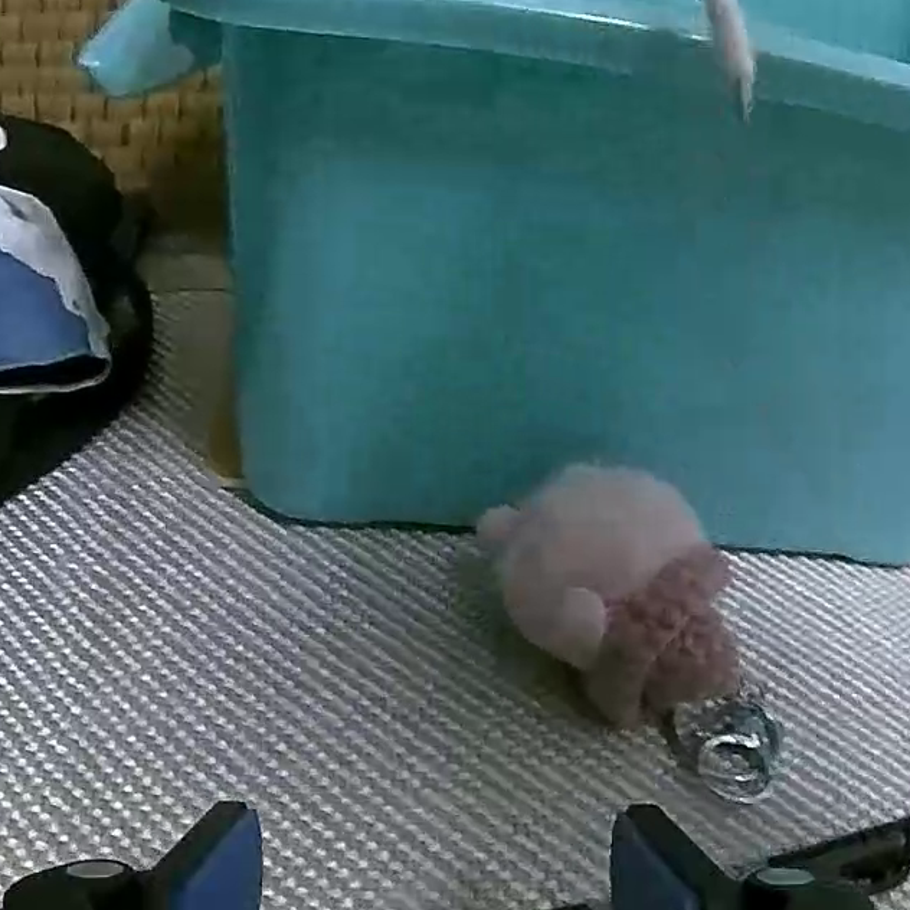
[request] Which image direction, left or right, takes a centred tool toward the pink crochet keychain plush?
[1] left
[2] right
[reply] [2]
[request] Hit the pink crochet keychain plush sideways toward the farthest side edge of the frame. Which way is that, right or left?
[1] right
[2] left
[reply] [2]
